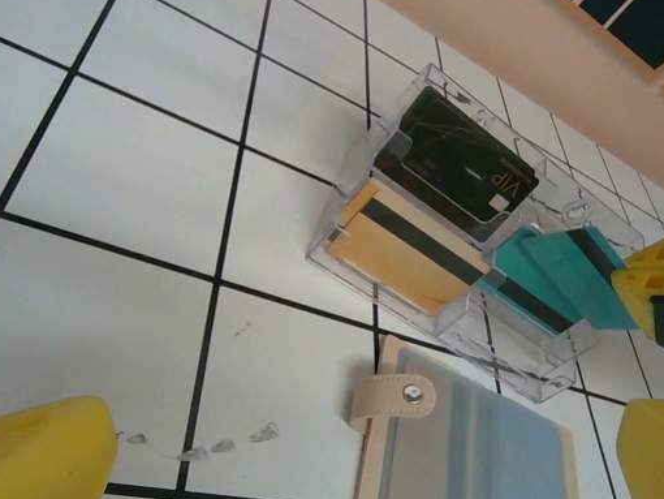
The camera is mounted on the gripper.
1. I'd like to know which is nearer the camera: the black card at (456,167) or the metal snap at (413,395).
That's the metal snap.
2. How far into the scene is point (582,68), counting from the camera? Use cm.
Somewhere near 63.4 cm.
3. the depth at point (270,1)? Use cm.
It's about 42.5 cm away.
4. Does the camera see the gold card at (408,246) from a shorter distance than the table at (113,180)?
no
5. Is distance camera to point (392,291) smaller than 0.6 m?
yes
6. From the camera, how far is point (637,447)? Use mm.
About 87 mm.
